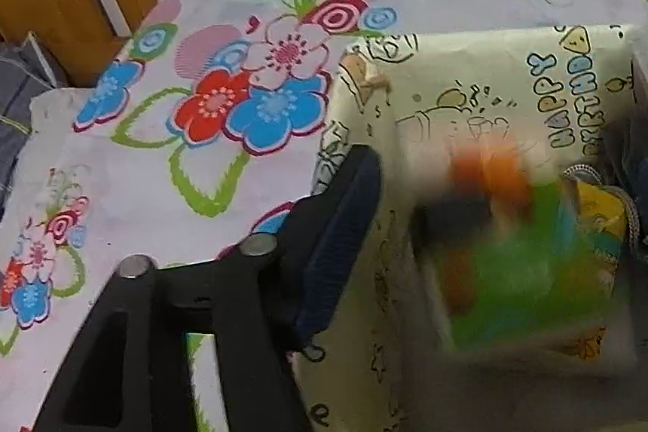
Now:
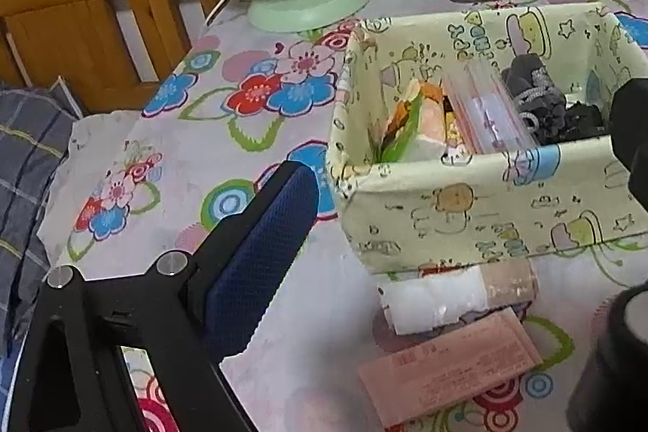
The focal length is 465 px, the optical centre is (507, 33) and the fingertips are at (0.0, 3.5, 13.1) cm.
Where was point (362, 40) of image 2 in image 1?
[365, 77]
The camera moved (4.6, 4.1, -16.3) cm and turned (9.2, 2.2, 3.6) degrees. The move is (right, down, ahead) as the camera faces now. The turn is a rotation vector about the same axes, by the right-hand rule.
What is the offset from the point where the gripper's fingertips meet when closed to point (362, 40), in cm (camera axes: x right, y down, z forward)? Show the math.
In image 1: (365, 77)
Lens distortion: small
With the camera's turn undone = (365, 77) rotated by (-9.2, -2.2, -3.6) degrees = (346, 165)
Parallax in y = 165 - 40 = 125 px
Pixels from centre = 165 - 33 = 132 px
Depth = (focal length * move down - pixels from centre * move ahead) / parallax = (465 * 4.1 - 132 * (-16.3)) / 125 = (1906.5 - (-2151.6)) / 125 = 4058.1 / 125 = 32.5 cm
Right of the camera: about -10.5 cm
Down from the camera: about 0.5 cm
Offset = (right, down, depth) - fingertips = (-10.5, 0.5, 32.5) - (0.0, 3.5, 13.1) = (-10.5, -3.0, 19.4) cm
Would the fingertips close on that exact spot? no
